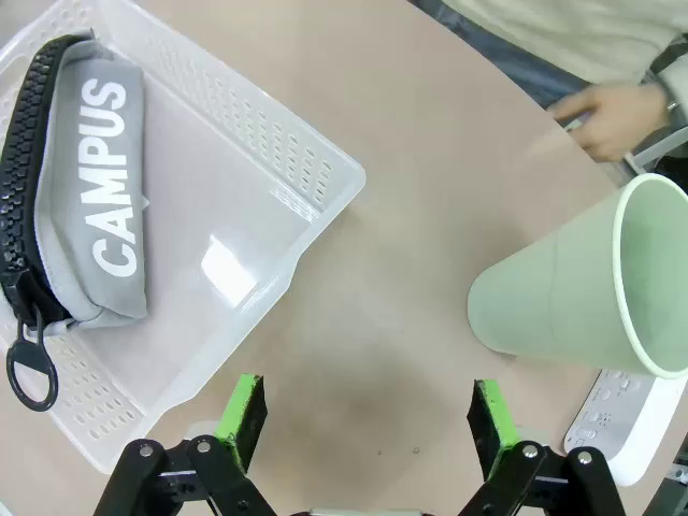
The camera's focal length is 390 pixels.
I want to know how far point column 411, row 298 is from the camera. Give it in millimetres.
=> approx. 253 mm
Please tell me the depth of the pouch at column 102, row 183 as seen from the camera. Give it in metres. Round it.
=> approx. 0.23 m
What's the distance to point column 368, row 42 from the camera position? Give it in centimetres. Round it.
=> approx. 29 cm
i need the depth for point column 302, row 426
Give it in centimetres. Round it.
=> approx. 24 cm
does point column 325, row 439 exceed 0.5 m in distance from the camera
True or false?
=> false
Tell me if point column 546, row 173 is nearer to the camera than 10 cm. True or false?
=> false
